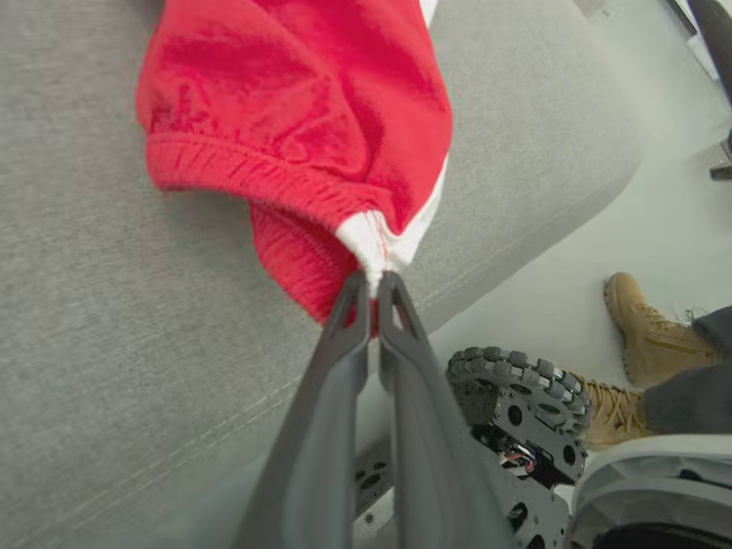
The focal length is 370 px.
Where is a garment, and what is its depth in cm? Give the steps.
Location: (302, 114)
Edge pixels: (147, 162), (446, 162)
Apparent size = 446 − 147 = 299 px
Physical size ≈ 9.8 cm
Distance = focal length × physical size / apparent size = 370 × 9.8 / 299 = 12.1 cm
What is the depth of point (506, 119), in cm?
32.0
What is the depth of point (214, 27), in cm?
11.5
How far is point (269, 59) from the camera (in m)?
0.118
